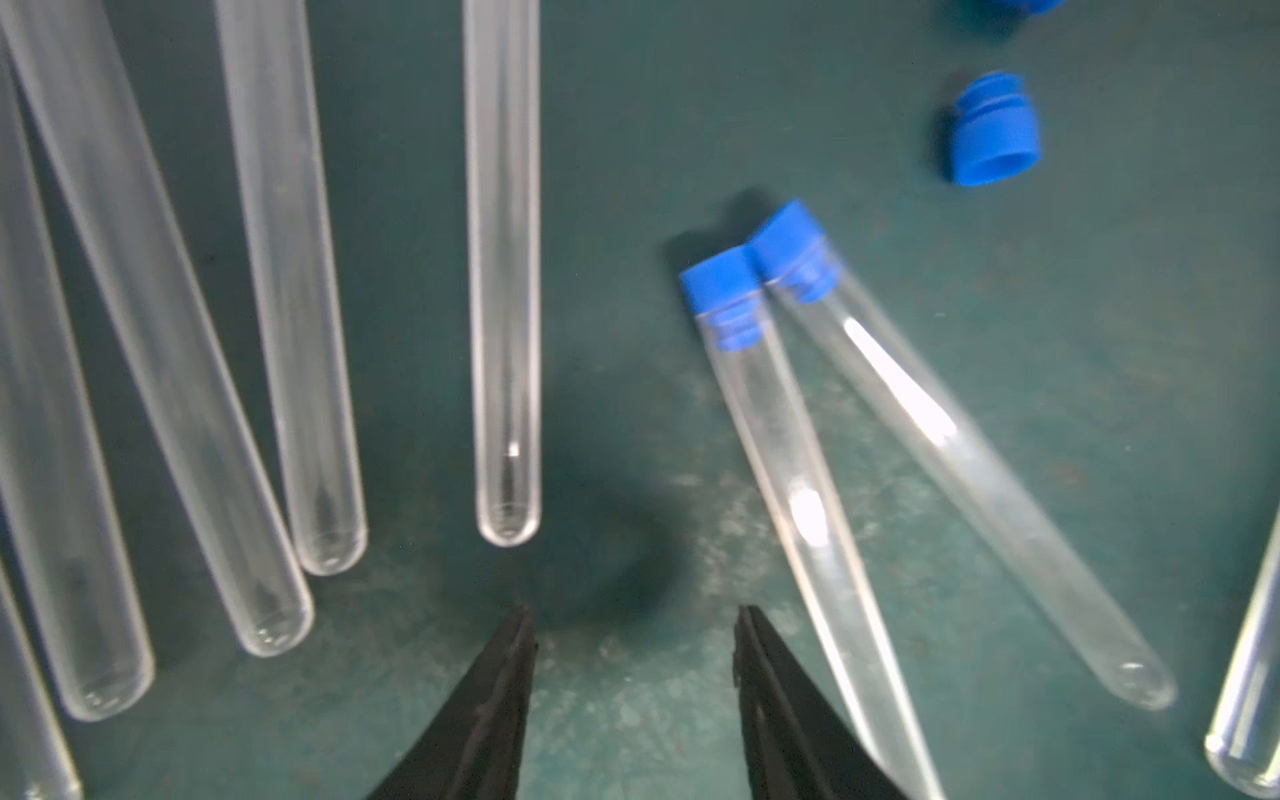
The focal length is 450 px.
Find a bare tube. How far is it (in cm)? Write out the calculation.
Position in the image: (517, 407)
Edges: (469, 273), (538, 272)
Apparent size = sqrt((538 - 469)^2 + (273 - 272)^2) = 69 px
Physical size: about 1.6 cm
Depth = focal length * physical size / apparent size = 450 * 1.6 / 69 = 10.4 cm
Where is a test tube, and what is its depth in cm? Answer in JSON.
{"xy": [807, 276], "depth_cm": 10.5}
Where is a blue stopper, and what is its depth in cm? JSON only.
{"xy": [997, 129], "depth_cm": 10.1}
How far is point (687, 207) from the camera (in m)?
0.107
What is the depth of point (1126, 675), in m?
0.126
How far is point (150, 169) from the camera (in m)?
0.096
